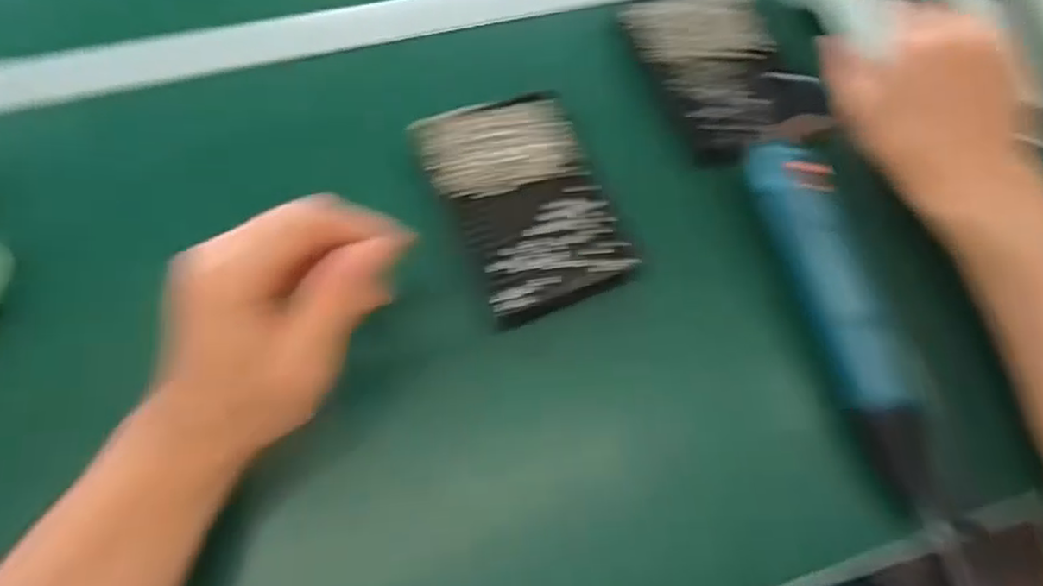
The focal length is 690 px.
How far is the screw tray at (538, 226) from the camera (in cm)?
41.6
